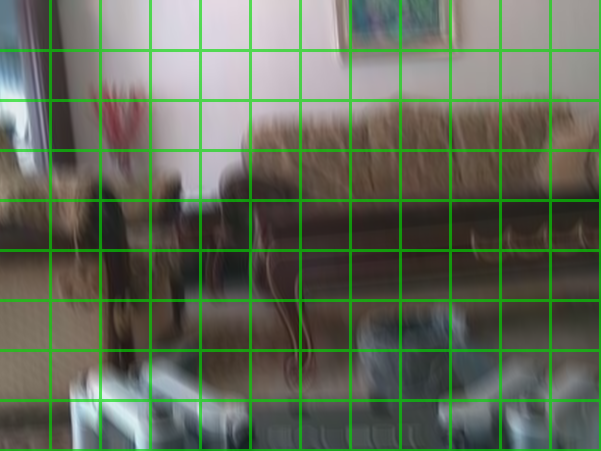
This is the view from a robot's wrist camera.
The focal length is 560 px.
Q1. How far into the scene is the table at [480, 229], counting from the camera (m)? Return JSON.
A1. {"estimate_m": 1.60}

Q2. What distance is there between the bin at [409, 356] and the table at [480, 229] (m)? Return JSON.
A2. {"estimate_m": 0.62}

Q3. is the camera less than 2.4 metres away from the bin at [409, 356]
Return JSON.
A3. {"estimate": true}

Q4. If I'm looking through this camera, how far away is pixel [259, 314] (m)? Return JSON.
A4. {"estimate_m": 2.47}

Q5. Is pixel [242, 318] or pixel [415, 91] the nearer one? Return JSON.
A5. {"estimate": "pixel [242, 318]"}

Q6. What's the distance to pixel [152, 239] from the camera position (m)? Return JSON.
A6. {"estimate_m": 1.81}

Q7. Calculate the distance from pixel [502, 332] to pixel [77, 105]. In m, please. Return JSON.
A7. {"estimate_m": 2.91}

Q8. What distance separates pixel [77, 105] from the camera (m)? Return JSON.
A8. {"estimate_m": 3.54}

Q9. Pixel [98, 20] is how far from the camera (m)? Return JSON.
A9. {"estimate_m": 3.50}

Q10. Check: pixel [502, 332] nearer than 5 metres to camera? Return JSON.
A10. {"estimate": true}

